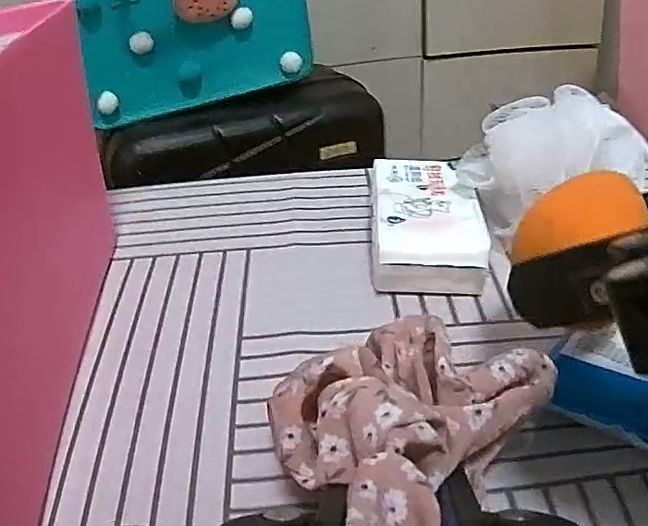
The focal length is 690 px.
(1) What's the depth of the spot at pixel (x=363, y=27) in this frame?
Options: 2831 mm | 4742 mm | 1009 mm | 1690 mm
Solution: 1009 mm
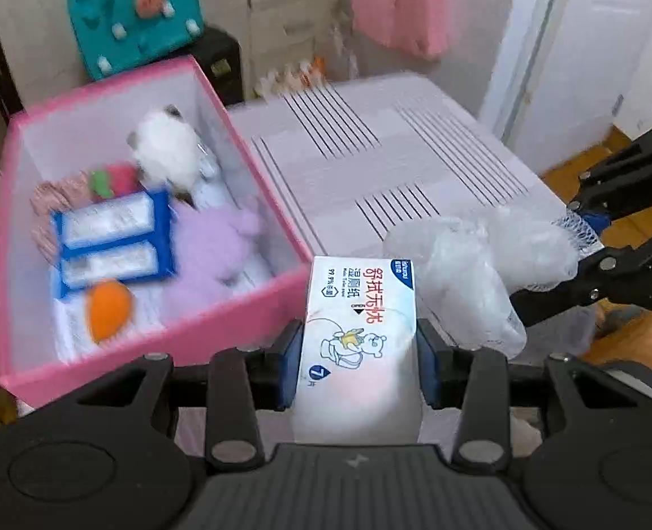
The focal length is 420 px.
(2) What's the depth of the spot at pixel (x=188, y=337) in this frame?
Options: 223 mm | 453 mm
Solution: 223 mm
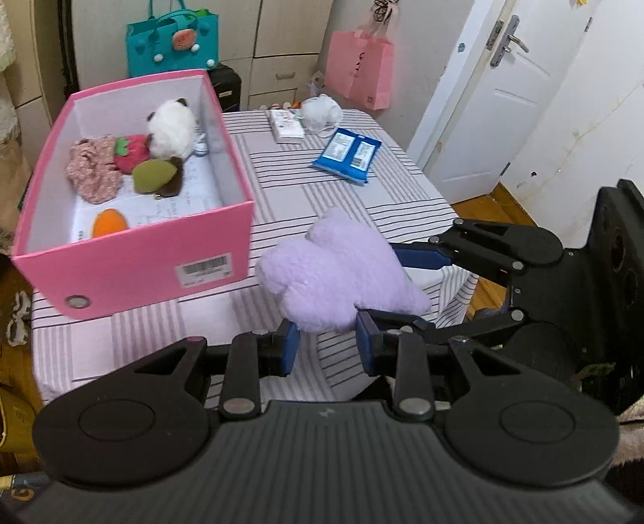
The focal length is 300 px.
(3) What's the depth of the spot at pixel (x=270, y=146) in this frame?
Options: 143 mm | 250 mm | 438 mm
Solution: 438 mm
